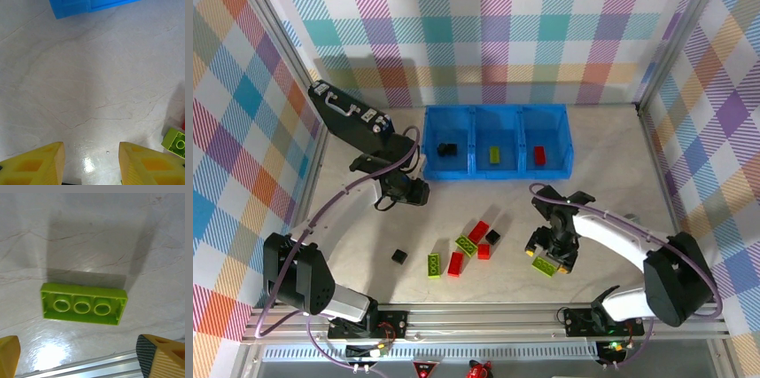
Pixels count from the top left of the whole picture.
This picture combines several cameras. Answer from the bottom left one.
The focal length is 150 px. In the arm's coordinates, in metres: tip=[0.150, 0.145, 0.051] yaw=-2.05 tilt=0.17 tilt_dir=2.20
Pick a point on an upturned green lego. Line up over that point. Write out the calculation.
Upturned green lego: at (83, 305)
Going straight down, the gripper lands at: (81, 306)
Error right in the picture ~ 0.003 m
Error up in the picture ~ -0.001 m
Picture right, in the arm's axes = (cos(yaw), sin(yaw)) = (cos(-2.05), sin(-2.05)) = (-0.461, -0.887)
Picture up, in the arm's axes = (-sin(yaw), cos(yaw)) = (0.887, -0.461)
Move = error right * picture right + error up * picture up = 0.003 * (-0.461, -0.887) + (-0.001) * (0.887, -0.461) = (-0.002, -0.002) m
New position = tip + move = (0.150, 0.145) + (-0.002, -0.002) = (0.148, 0.143) m
Distance to move = sqrt((-0.002)**2 + (-0.002)**2) = 0.003 m
Lined up to begin with (within 0.02 m)? 0.003 < 0.02, so yes
